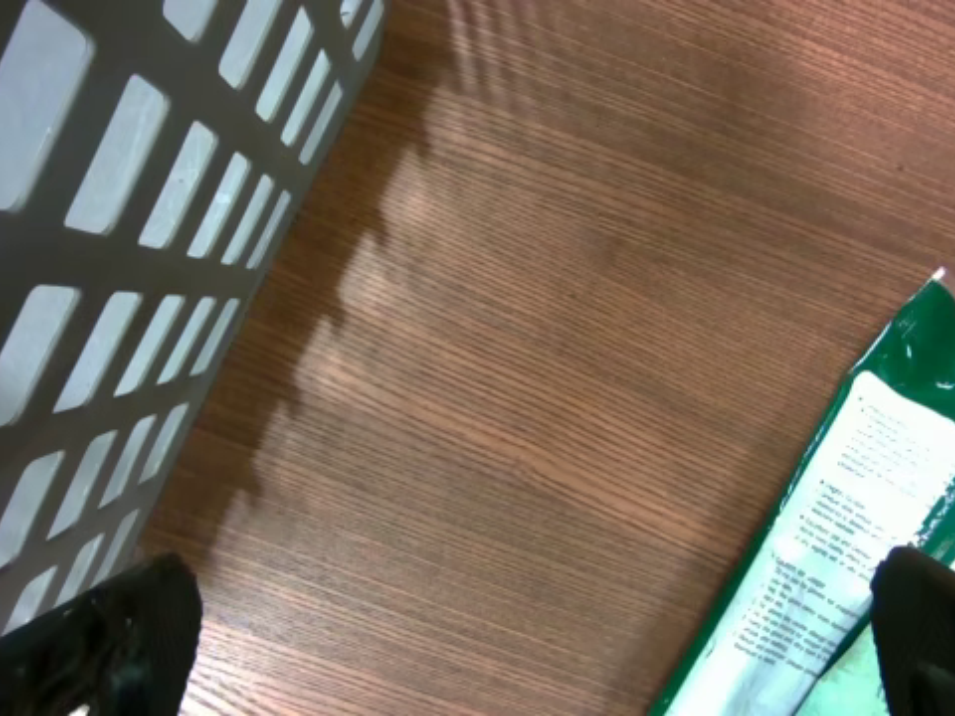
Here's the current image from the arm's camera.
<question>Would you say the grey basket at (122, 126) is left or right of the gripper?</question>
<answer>left</answer>
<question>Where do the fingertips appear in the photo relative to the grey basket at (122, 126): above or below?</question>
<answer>below</answer>
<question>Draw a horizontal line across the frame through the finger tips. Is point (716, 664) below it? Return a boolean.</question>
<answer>true</answer>
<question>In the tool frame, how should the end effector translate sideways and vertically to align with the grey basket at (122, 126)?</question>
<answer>left: 67 millimeters; up: 60 millimeters</answer>
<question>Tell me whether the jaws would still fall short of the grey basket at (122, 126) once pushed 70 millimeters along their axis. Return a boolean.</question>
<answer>false</answer>
